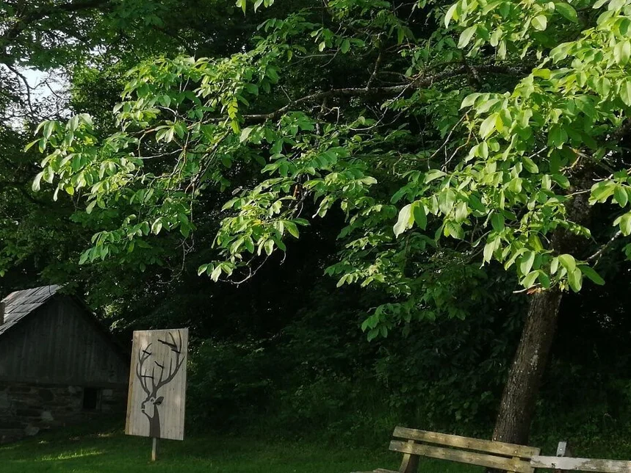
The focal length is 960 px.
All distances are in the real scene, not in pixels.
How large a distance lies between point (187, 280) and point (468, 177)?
14.5 meters

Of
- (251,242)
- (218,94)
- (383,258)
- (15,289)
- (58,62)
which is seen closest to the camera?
(251,242)

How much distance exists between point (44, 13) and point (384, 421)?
7623 mm

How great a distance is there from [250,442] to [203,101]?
7.51m

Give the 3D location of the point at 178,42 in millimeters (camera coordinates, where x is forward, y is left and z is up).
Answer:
(12929, 1860, 2657)

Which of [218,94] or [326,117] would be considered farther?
[326,117]

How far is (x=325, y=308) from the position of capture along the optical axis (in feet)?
54.4

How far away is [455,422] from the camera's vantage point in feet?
45.9

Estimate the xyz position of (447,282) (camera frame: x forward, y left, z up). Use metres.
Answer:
(8.38, -1.11, -0.39)

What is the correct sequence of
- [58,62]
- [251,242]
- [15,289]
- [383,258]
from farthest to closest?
[15,289], [58,62], [383,258], [251,242]

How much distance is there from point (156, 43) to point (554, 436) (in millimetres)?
7411

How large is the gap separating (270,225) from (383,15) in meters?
3.24

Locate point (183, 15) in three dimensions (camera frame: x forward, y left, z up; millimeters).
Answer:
(12535, 1745, 2935)

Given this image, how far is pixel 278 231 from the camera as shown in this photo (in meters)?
5.98

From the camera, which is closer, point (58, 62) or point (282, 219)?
point (282, 219)

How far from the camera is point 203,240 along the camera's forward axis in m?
16.9

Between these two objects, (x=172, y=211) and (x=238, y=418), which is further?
(x=238, y=418)

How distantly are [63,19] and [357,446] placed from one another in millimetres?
7414

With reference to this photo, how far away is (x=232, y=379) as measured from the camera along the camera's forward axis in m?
16.8

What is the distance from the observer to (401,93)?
883 cm

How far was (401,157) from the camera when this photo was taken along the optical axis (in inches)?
321

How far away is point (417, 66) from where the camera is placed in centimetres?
865

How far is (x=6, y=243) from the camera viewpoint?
12374 millimetres
